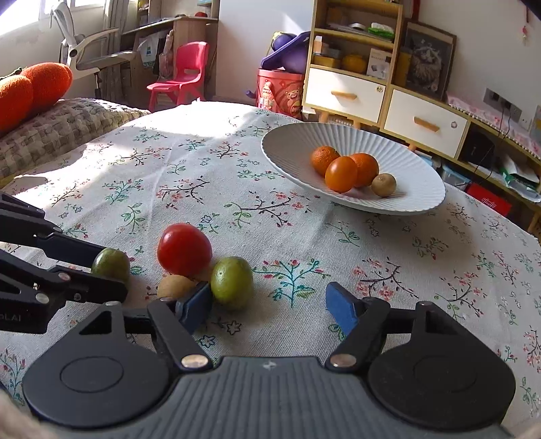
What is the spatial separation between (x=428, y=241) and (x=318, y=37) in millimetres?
1089

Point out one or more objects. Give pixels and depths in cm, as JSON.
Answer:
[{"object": "white ribbed plate", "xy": [297, 145], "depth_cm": 29.2}, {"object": "lime", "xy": [232, 282], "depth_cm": 13.6}, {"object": "tan fruit", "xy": [175, 287], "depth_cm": 12.4}, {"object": "tomato", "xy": [184, 250], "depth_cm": 15.2}]

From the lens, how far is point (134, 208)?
0.700 feet

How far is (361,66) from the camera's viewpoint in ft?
3.154

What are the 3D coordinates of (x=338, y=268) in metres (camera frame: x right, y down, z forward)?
(0.052, 0.029, 0.179)

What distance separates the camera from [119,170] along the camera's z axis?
0.258 m

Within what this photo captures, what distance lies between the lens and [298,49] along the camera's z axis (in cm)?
97.4

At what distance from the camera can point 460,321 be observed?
14.6 centimetres

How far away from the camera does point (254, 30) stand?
1197mm

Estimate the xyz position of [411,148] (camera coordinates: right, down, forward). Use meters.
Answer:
(0.651, -0.371, 0.969)

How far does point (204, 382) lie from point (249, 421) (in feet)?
0.050

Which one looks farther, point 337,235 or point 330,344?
point 337,235

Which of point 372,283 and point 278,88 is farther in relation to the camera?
point 278,88

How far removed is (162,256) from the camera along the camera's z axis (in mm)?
152

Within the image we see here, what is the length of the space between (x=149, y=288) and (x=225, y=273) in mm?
61

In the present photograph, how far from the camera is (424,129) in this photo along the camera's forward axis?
2.861ft

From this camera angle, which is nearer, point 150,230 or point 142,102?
point 150,230

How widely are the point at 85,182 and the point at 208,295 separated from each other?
23.9 cm
